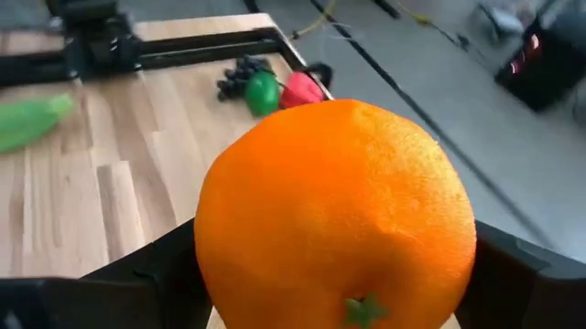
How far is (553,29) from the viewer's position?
227.7 cm

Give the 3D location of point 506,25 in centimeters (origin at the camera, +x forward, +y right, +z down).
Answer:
(285.1, 202.5, -136.4)

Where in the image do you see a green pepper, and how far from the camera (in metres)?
(263, 91), 0.550 metres

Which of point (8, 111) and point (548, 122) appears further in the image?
point (548, 122)

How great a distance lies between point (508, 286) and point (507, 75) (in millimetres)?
3177

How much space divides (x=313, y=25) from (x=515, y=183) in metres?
2.025

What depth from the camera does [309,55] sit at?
92.77 inches

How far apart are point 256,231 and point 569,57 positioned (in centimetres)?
311.4

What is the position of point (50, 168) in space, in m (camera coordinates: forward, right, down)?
(0.436, -0.370, 0.006)

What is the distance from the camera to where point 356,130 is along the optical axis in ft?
0.236

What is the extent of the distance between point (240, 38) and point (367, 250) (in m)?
0.740

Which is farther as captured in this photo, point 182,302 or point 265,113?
point 265,113

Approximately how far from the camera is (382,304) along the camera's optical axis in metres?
0.065

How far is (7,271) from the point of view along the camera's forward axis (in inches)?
13.64

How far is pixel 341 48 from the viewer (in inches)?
98.40

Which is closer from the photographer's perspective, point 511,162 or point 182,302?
point 182,302

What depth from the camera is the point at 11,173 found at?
42.1 cm

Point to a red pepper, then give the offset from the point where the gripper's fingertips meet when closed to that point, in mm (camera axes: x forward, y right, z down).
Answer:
[302, 89], offset (462, -3, -165)

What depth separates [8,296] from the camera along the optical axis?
0.115 ft
